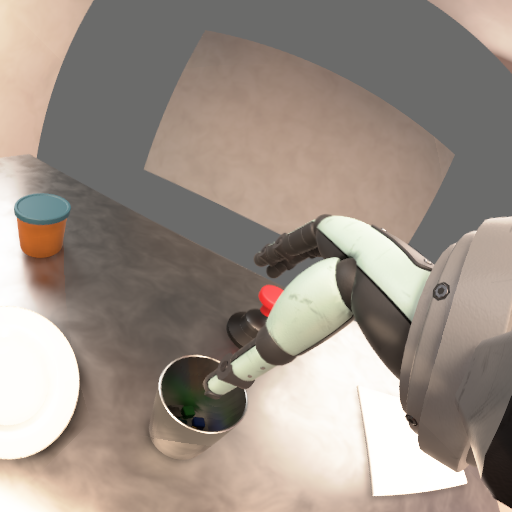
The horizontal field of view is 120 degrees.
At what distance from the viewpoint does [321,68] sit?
3015mm

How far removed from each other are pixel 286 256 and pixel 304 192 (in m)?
3.881

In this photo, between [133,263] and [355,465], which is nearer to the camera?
[355,465]

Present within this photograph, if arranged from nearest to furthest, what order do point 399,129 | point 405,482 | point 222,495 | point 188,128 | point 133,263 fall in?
1. point 222,495
2. point 405,482
3. point 133,263
4. point 399,129
5. point 188,128

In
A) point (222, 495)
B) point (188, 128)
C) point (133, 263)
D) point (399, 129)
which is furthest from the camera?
point (188, 128)

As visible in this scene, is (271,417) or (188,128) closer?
(271,417)

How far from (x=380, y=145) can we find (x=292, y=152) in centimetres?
147.1

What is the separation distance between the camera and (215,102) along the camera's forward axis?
3.477 meters

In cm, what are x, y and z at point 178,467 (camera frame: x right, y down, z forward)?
(-7.4, 20.2, 16.3)

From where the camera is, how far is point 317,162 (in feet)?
11.837

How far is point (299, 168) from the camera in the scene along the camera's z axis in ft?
12.105

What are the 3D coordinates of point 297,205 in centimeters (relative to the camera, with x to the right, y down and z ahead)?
(68.1, -82.8, 390.9)

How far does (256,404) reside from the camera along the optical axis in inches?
10.71

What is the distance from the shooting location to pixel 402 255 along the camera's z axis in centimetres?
6.4

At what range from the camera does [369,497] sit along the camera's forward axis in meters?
0.176

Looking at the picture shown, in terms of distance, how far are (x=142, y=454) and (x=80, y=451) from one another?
0.199 feet

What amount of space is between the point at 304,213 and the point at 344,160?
110.6cm

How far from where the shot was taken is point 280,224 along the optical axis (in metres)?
4.068

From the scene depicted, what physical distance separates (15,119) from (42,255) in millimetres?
2307

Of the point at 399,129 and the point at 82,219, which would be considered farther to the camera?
the point at 399,129

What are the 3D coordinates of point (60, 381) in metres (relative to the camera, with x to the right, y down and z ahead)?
(-0.192, 0.123, 0.163)

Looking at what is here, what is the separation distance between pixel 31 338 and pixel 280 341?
282 mm

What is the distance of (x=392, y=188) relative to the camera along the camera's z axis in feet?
11.577
